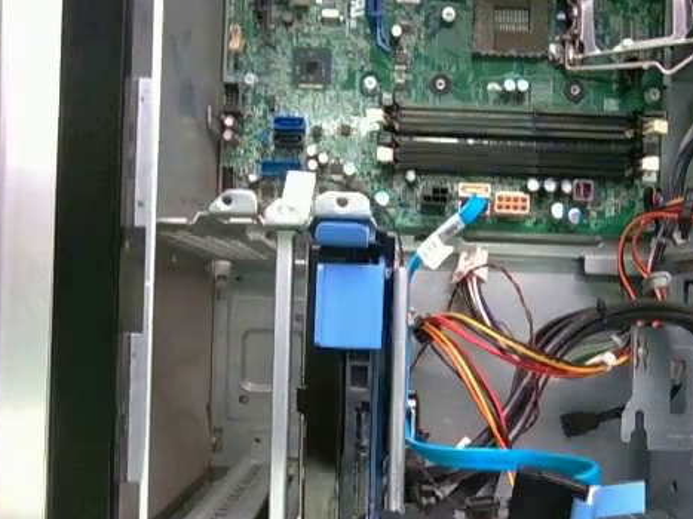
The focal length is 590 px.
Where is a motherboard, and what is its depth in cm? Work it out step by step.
Pixel: (405, 76)
Edges: (223, 94), (662, 94)
Size in the image = 662 - 223 = 439 px
Actual size: about 24.2 cm
Depth = focal length * actual size / size in the image = 590 * 24.2 / 439 = 32.5 cm
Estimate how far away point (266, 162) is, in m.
0.319
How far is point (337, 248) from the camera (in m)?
0.188
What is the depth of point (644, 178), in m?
0.325
